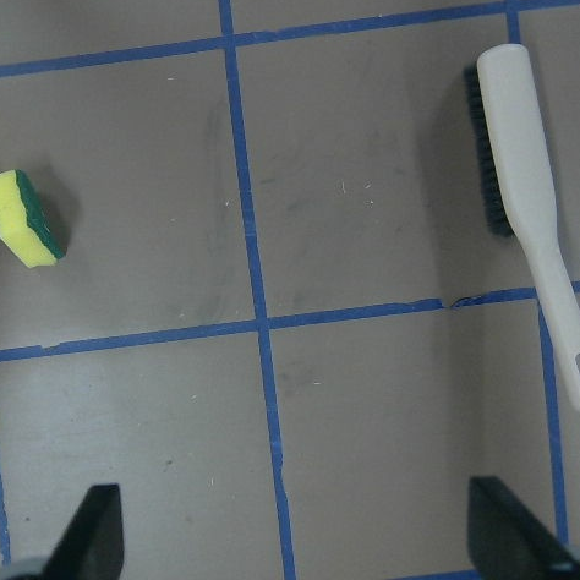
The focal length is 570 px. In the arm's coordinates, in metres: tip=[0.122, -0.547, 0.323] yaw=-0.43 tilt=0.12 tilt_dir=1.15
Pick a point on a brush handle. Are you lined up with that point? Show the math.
Brush handle: pixel (576, 362)
Where the gripper would land: (267, 363)
Gap right in the image ≈ 0.221 m
Gap up in the image ≈ 0.003 m
Image right, in the arm's axes = (cos(yaw), sin(yaw)) = (cos(-0.43), sin(-0.43)) = (0.909, -0.417)
Image up, in the arm's axes = (-sin(yaw), cos(yaw)) = (0.417, 0.909)
Move = gap right * image right + gap up * image up = 0.221 * (0.909, -0.417) + 0.003 * (0.417, 0.909) = (0.202, -0.089) m
Goal = tip + move = (0.122, -0.547) + (0.202, -0.089) = (0.324, -0.636) m
Distance to move = sqrt(0.202^2 + (-0.089)^2) = 0.221 m
Lined up (within 0.02 m)? 0.221 >= 0.02, so no
